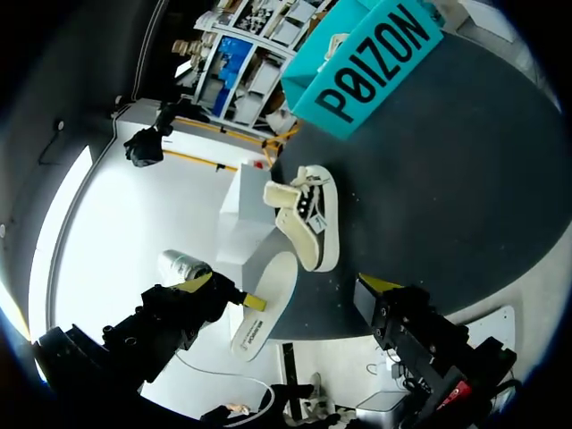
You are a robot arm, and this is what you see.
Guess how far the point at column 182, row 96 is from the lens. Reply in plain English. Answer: The z-distance from the camera to the point at column 182, row 96 is 214.2 cm.
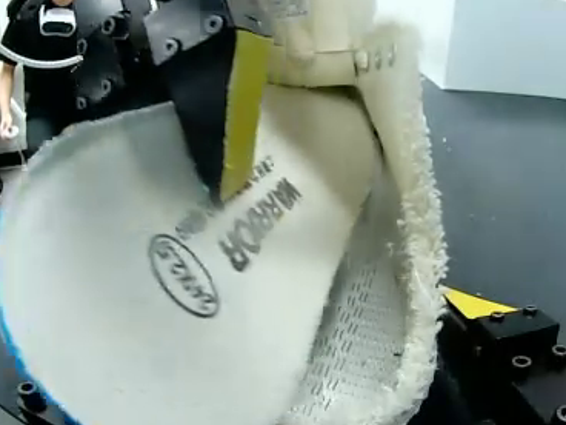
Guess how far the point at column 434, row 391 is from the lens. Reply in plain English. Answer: The z-distance from the camera to the point at column 434, row 391 is 9.5 cm.
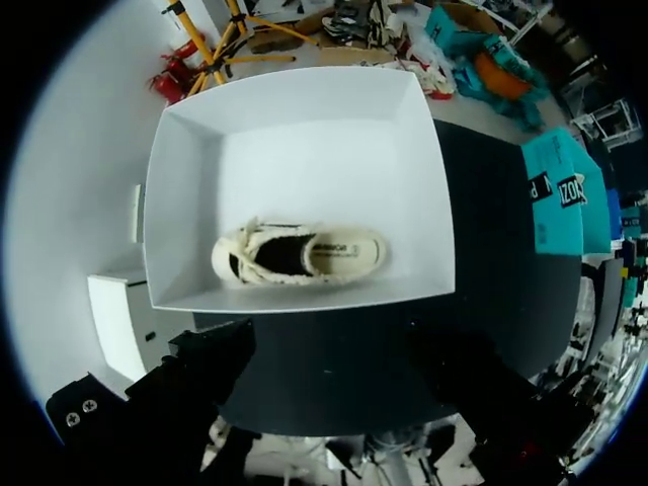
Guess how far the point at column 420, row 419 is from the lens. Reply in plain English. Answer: The z-distance from the camera to the point at column 420, row 419 is 35.0 cm.
